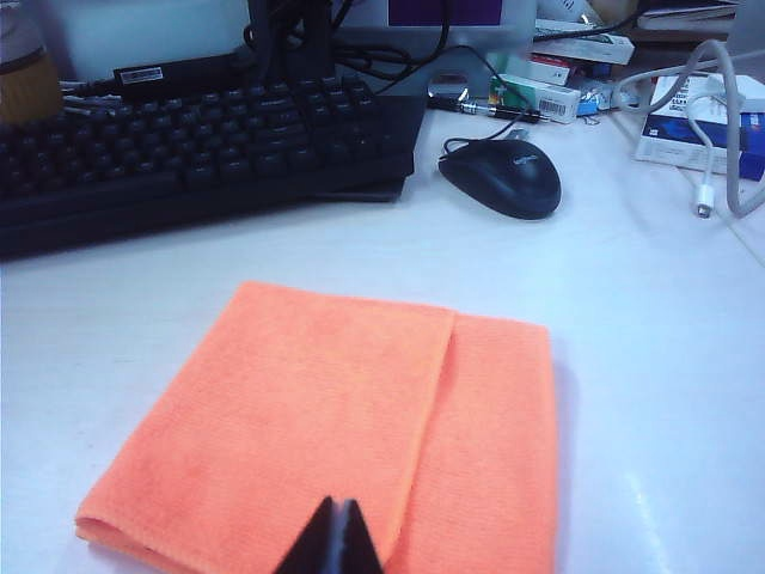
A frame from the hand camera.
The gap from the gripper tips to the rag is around 6 inches.
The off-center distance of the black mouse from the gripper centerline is 3 inches right.
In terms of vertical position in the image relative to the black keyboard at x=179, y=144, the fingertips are further down.
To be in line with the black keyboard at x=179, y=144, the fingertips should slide 6 inches left.
